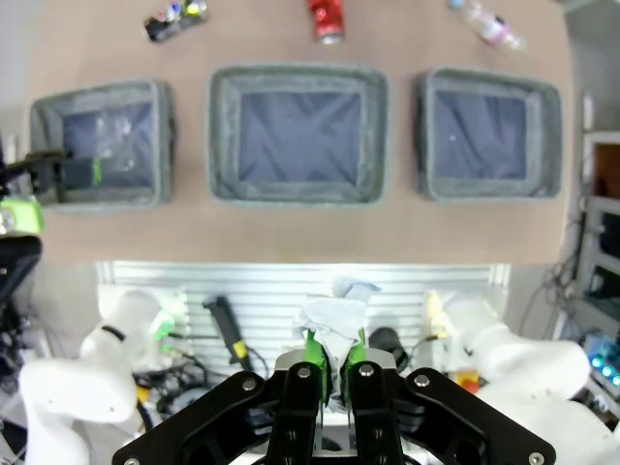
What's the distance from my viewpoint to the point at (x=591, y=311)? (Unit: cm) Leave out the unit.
139.8
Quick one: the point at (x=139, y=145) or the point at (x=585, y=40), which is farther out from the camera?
point at (x=585, y=40)
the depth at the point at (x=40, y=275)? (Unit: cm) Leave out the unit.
158.1
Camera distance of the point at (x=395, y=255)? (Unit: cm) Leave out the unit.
65.9
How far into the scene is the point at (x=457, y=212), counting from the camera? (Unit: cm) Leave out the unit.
64.1
